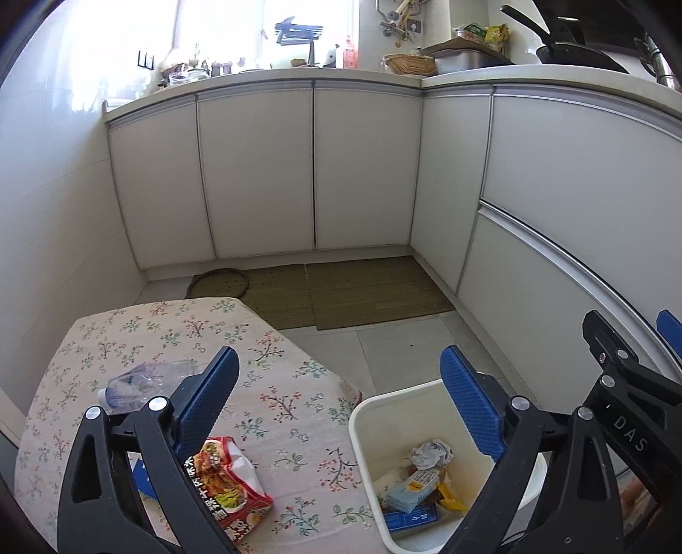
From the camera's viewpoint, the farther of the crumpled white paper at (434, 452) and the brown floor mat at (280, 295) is the brown floor mat.
